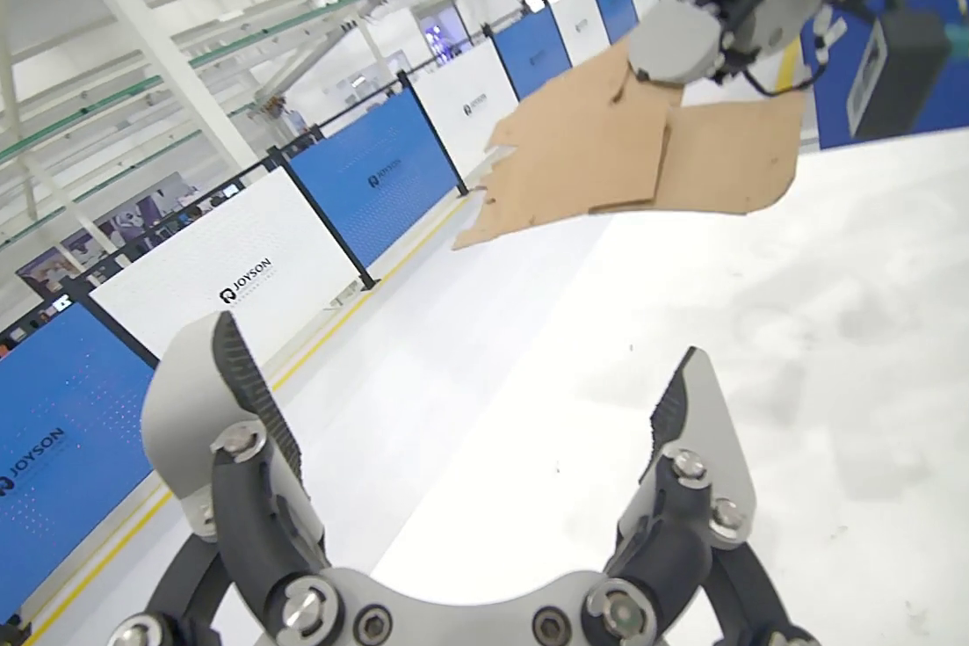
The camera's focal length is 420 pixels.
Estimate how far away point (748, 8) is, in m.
0.237
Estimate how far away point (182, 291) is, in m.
2.406
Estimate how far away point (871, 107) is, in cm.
22.6
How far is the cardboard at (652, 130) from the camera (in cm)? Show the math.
Actual size ≈ 18.8 cm
Opposite edges: (514, 148), (802, 112)
Apparent size = √((802 - 514)² + (148 - 112)²) = 290 px
Depth = focal length · actual size / apparent size = 420 · 18.8 / 290 = 27.2 cm
